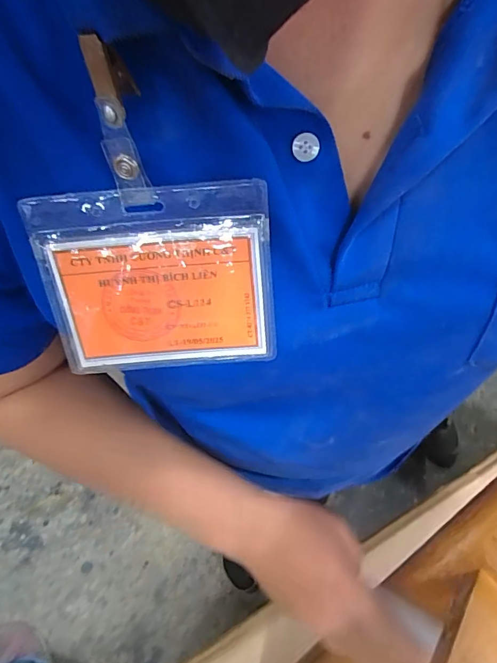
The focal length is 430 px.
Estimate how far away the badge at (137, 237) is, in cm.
17.7
